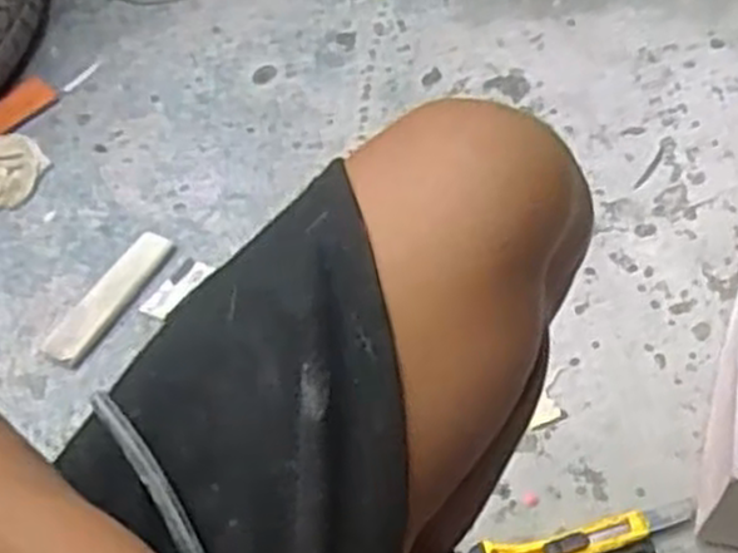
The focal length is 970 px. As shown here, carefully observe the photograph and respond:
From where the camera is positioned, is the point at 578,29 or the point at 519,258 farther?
the point at 578,29

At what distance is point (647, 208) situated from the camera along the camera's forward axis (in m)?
0.94

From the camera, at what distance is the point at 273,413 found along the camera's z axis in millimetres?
392

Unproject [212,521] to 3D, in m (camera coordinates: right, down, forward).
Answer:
(-0.061, 0.097, 0.392)

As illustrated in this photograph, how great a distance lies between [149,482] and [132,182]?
686 mm

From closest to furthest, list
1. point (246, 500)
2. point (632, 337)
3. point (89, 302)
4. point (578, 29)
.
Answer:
1. point (246, 500)
2. point (632, 337)
3. point (89, 302)
4. point (578, 29)

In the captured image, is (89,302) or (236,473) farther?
(89,302)

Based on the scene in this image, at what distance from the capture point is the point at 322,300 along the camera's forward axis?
15.85 inches

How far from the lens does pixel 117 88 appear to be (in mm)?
1112

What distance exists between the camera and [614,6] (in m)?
1.12

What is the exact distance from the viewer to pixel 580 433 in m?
0.81

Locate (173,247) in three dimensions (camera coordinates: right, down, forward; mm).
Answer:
(-189, -28, 973)

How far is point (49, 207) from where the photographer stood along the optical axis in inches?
40.47

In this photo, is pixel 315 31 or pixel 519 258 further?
pixel 315 31

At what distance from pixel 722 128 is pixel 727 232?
5.42 inches

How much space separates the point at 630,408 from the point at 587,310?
103 millimetres

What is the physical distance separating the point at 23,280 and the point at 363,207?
0.66 m

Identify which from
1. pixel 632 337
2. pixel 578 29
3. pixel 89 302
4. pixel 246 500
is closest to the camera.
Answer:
pixel 246 500

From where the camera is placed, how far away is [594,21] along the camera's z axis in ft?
3.64

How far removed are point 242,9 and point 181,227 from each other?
1.054 feet

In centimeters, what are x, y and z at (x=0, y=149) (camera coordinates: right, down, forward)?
(-38.6, -13.3, 106.7)

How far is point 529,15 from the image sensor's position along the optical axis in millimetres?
1122

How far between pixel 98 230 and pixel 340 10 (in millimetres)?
388
